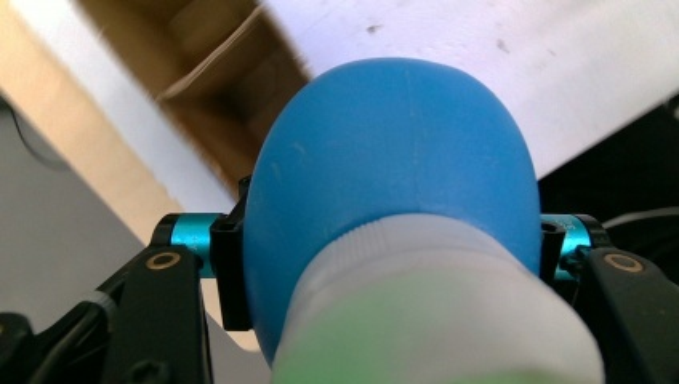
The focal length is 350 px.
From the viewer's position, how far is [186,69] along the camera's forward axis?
1.106 feet

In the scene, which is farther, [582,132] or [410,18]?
[582,132]

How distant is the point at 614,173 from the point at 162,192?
0.60m

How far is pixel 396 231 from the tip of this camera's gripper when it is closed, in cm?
3.7

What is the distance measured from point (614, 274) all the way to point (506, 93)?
0.37 m

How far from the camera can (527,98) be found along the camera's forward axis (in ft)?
1.30

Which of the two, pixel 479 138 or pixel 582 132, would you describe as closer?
pixel 479 138

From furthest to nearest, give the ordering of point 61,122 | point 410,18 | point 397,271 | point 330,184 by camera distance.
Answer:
point 61,122
point 410,18
point 330,184
point 397,271

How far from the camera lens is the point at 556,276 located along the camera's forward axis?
9.7cm

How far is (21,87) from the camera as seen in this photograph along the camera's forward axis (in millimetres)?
385

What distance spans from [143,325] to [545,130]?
0.45 meters

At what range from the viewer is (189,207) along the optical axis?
0.42 meters

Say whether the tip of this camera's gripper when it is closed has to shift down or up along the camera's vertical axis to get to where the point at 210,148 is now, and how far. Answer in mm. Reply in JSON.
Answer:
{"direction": "up", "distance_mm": 35}

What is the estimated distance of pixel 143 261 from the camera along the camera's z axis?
8.2 cm

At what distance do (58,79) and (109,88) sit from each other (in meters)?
0.06

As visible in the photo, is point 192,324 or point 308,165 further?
point 308,165

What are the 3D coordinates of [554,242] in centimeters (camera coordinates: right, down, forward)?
(6.0, 1.4, 9.7)

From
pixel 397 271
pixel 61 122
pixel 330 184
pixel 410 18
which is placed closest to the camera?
pixel 397 271

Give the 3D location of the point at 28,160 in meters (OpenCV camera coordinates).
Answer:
(-0.406, -0.041, 0.449)

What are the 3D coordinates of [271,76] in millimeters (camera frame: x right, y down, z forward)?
(-75, -127, 379)

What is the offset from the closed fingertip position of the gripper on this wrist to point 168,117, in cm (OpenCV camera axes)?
(-12.5, -5.2, 12.3)

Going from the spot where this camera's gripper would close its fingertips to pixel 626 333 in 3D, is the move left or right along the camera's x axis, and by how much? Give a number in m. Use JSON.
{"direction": "right", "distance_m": 0.044}

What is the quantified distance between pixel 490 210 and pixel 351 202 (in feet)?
0.11

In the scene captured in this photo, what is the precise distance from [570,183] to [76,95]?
637mm

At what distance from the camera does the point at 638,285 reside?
7.5 centimetres

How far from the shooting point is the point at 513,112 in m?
0.40

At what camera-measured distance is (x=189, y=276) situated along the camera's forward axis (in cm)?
7.8
